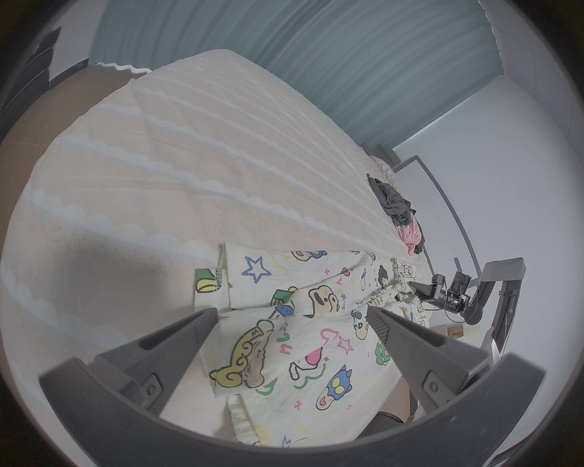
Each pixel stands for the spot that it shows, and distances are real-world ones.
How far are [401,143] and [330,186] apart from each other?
82.54 inches

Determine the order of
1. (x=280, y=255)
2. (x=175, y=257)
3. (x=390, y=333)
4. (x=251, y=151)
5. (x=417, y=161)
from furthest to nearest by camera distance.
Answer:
(x=417, y=161)
(x=251, y=151)
(x=280, y=255)
(x=175, y=257)
(x=390, y=333)

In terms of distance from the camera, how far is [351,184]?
0.472 metres

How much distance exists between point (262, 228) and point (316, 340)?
127 millimetres

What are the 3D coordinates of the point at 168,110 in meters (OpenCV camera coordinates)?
(-0.176, -0.177, 0.153)

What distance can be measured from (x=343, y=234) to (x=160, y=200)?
0.281m

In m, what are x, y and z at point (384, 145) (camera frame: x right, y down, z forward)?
(1.196, -1.133, 1.678)

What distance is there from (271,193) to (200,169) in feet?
0.314

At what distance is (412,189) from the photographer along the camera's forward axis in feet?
4.698

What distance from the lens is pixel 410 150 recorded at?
1490 mm

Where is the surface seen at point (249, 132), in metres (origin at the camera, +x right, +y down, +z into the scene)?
(-0.073, -0.180, 0.247)

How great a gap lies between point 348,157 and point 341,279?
0.648m

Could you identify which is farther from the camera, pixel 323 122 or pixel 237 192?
pixel 323 122

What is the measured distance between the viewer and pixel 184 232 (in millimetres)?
120

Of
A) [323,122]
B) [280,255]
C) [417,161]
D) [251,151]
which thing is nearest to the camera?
[280,255]

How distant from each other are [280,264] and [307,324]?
0.063m

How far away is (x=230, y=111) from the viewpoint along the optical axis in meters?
0.243

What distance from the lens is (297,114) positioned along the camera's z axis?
489mm

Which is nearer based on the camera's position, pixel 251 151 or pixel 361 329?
pixel 361 329

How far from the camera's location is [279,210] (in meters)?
0.207

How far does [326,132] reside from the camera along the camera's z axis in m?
0.639

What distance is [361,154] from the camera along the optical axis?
40.82 inches

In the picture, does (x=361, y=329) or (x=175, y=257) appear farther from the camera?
(x=361, y=329)
